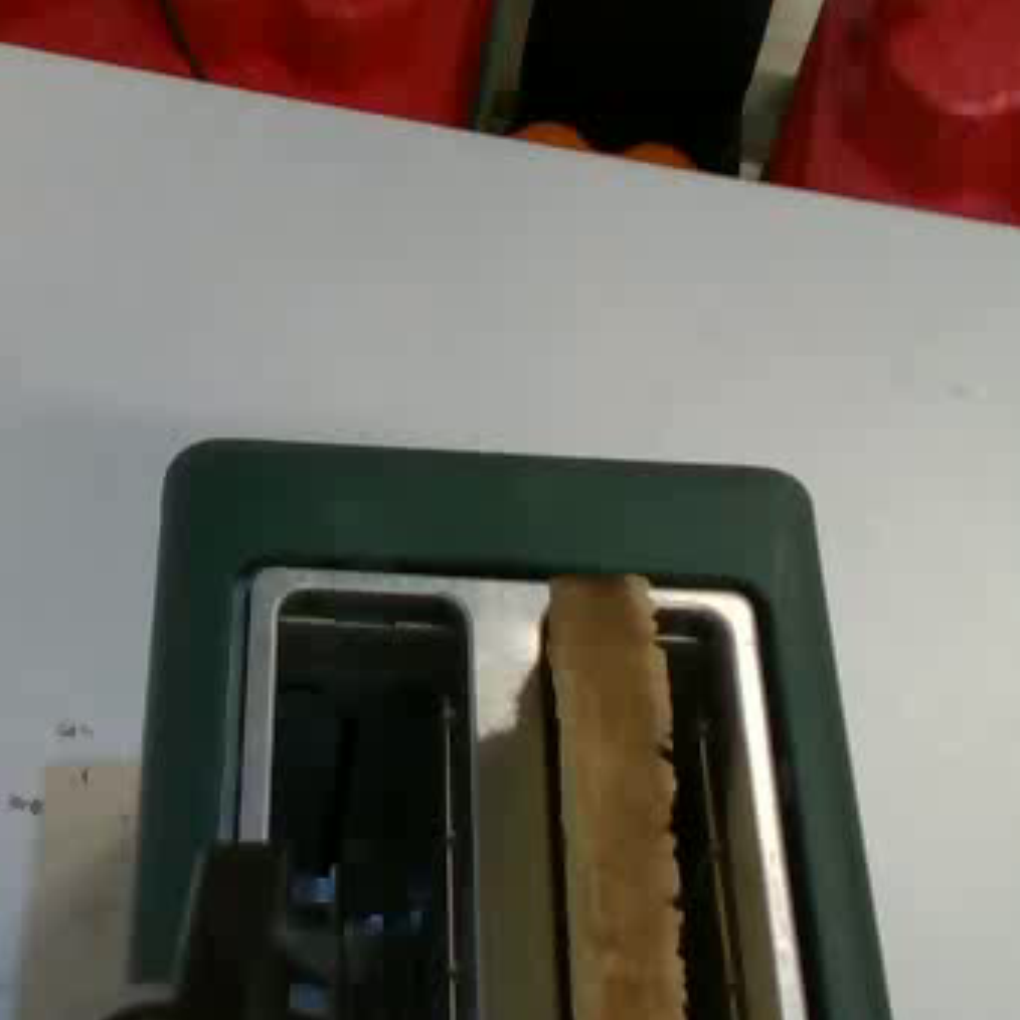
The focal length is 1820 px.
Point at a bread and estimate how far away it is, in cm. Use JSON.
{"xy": [608, 662], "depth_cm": 27.1}
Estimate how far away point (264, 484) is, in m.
0.347
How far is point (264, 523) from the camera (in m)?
0.342
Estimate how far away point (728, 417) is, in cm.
57.0
